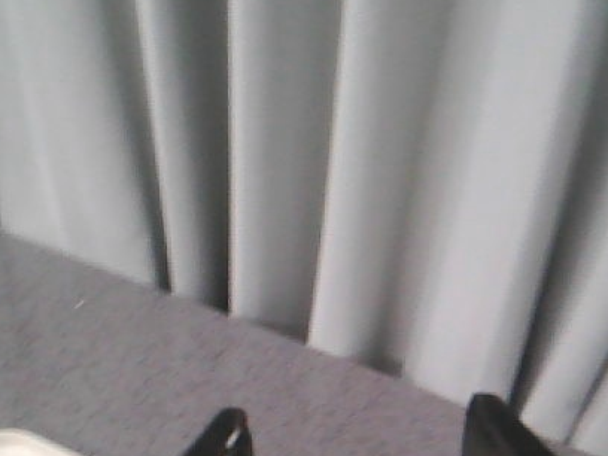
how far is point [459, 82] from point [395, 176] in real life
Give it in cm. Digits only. 8.8
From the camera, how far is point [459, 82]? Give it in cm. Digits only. 52.6
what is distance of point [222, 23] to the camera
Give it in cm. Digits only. 59.8
